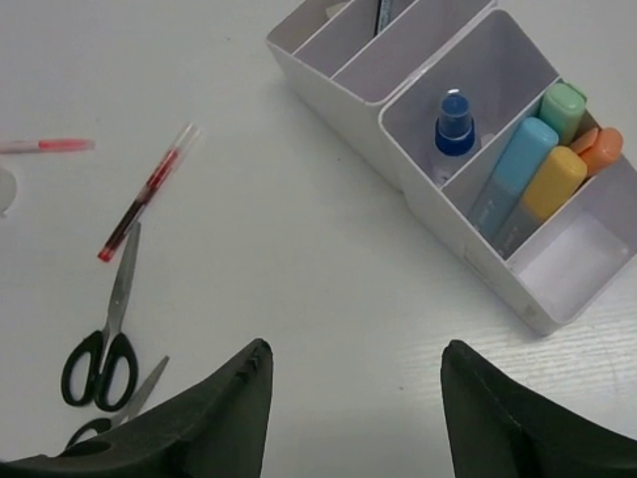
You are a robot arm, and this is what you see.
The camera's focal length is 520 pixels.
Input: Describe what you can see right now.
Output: Your two dark gripper fingers are over a white surface with scissors and pens on the left and pale divided organizers holding a small bottle and colorful markers at the upper right.
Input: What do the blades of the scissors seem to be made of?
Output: Metal
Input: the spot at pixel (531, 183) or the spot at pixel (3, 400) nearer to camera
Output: the spot at pixel (531, 183)
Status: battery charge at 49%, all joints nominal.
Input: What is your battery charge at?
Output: 49%
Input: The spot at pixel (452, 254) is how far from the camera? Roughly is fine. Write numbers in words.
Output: thirty-eight centimetres
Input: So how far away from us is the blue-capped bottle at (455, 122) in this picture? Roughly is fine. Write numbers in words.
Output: twenty-seven centimetres
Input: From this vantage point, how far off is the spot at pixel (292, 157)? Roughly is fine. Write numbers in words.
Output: forty-four centimetres
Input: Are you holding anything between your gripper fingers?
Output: No, there is nothing between my gripper fingers.
